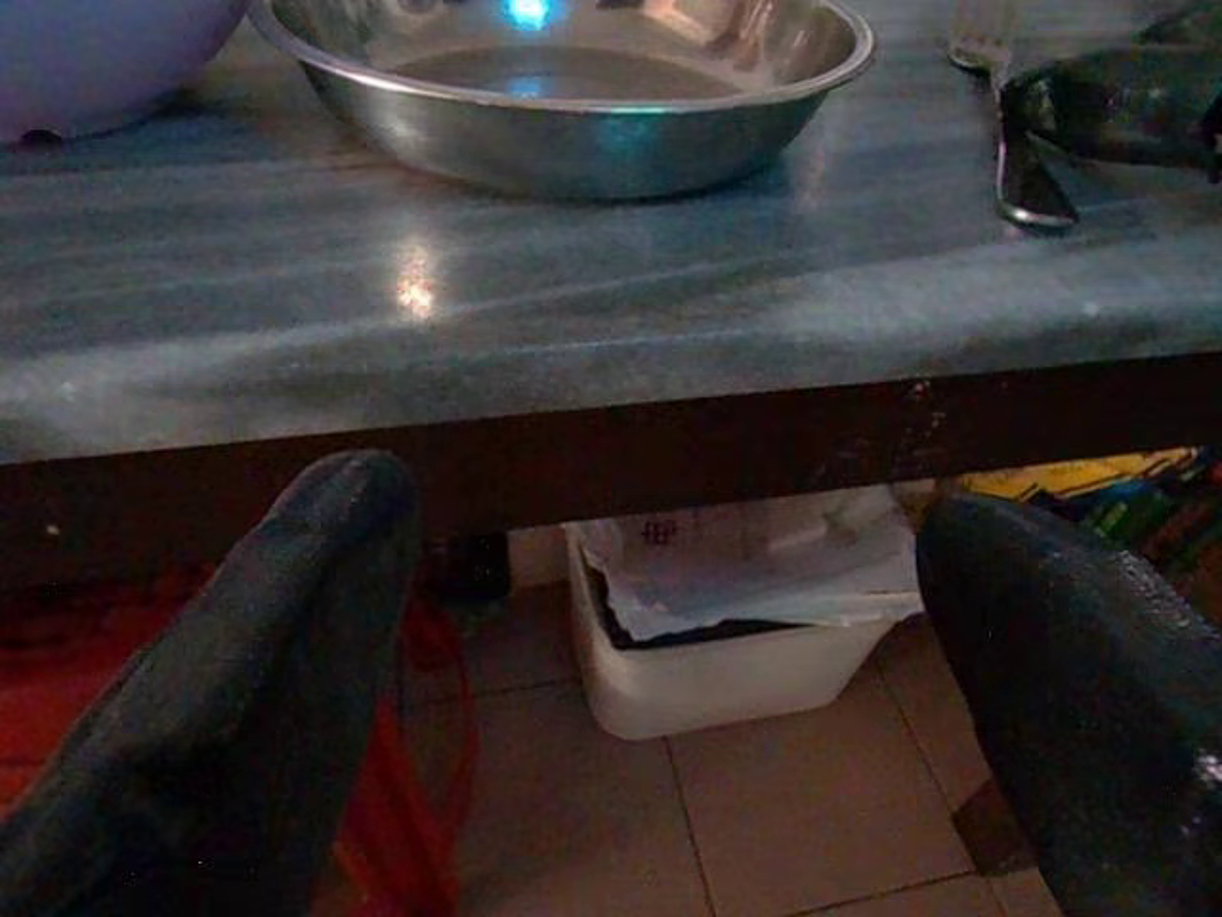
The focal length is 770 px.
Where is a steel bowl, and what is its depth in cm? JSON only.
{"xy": [426, 65], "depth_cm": 22.6}
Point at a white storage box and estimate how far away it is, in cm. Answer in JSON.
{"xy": [791, 677], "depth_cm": 79.1}
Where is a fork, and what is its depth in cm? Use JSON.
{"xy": [1033, 201], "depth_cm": 20.5}
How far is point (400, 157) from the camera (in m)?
0.190
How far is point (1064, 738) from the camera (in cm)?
7.1
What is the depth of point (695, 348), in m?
0.161
